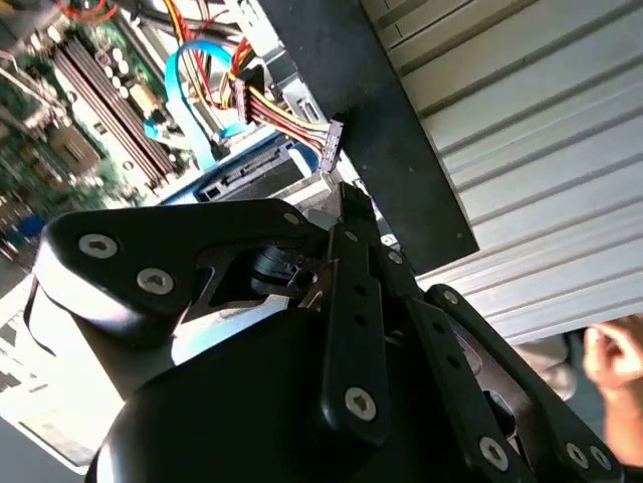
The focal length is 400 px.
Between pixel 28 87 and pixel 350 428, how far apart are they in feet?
1.354

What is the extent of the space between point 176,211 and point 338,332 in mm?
48

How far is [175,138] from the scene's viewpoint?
1.010 ft

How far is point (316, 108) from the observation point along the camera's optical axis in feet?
0.593

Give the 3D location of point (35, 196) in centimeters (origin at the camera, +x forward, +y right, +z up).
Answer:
(42.0, -30.2, 4.6)

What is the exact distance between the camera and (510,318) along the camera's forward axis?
0.442m

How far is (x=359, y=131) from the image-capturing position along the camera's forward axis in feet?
0.586

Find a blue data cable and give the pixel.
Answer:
[175,88]

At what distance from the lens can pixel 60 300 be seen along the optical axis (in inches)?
2.73

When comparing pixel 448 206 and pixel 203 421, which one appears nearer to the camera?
pixel 203 421

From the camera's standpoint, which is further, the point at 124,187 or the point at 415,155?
the point at 124,187

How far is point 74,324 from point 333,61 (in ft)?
0.457

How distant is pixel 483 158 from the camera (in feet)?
1.165

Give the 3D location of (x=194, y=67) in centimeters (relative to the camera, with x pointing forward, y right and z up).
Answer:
(27.0, -8.5, 11.7)

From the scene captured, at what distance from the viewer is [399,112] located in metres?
0.172

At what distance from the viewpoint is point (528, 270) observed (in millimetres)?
408

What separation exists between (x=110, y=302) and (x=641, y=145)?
41.3 centimetres
